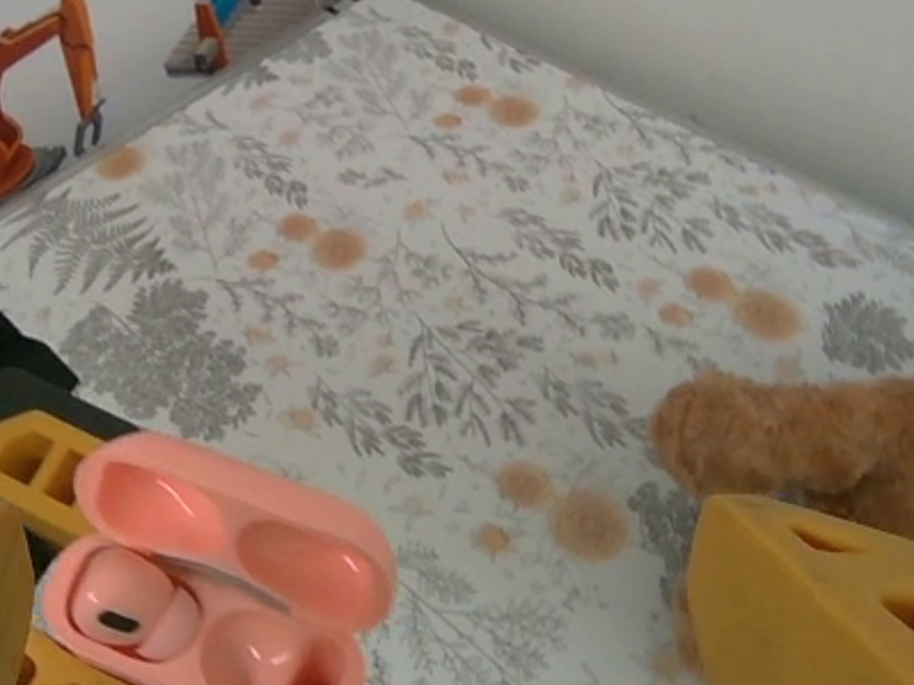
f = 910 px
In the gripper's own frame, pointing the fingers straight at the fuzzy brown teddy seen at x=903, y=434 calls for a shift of 0.26m to the right and 0.21m down.
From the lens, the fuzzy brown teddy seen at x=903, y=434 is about 0.43m away.
